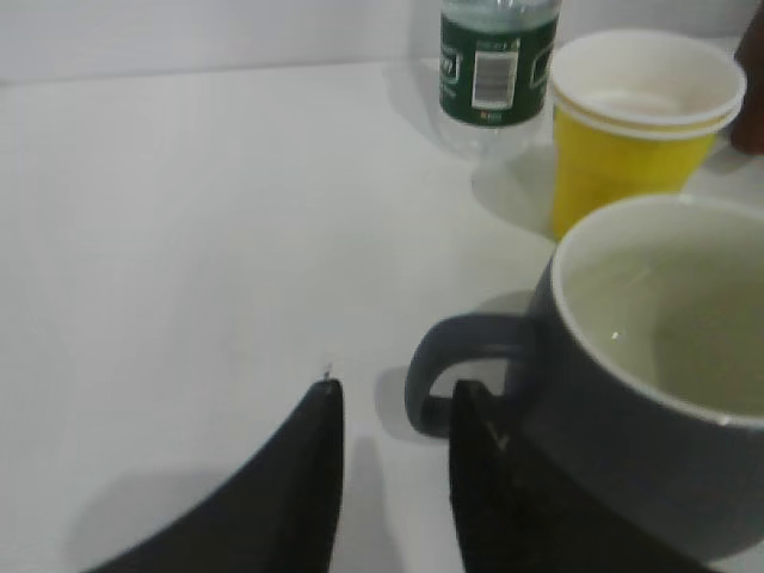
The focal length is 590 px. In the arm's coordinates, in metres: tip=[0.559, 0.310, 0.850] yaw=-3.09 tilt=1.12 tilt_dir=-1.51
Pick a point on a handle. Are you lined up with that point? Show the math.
Handle: pixel (470, 337)
Where the gripper would land if it went straight down: (396, 569)
Error right in the image: about 0.021 m
Error up in the image: about 0.044 m
Image right, in the arm's axes = (cos(yaw), sin(yaw)) = (cos(-3.09), sin(-3.09)) = (-0.999, -0.052)
Image up, in the arm's axes = (-sin(yaw), cos(yaw)) = (0.052, -0.999)
Move = error right * image right + error up * image up = 0.021 * (-0.999, -0.052) + 0.044 * (0.052, -0.999) = (-0.019, -0.045) m
New position = tip + move = (0.559, 0.310) + (-0.019, -0.045) = (0.540, 0.265) m
Length of the move = sqrt((-0.019)^2 + (-0.045)^2) = 0.049 m
Lined up (within 0.02 m)? 0.049 >= 0.02, so no
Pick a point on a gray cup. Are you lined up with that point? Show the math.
Gray cup: pixel (635, 351)
Where the gripper would land if it went straight down: (396, 569)
Error right in the image: about 0.090 m
Error up in the image: about 0.072 m
Image right, in the arm's axes = (cos(yaw), sin(yaw)) = (cos(-3.09), sin(-3.09)) = (-0.999, -0.052)
Image up, in the arm's axes = (-sin(yaw), cos(yaw)) = (0.052, -0.999)
Move = error right * image right + error up * image up = 0.090 * (-0.999, -0.052) + 0.072 * (0.052, -0.999) = (-0.086, -0.077) m
New position = tip + move = (0.559, 0.310) + (-0.086, -0.077) = (0.473, 0.233) m
Length of the move = sqrt((-0.086)^2 + (-0.077)^2) = 0.115 m
Lined up (within 0.02 m)? 0.115 >= 0.02, so no
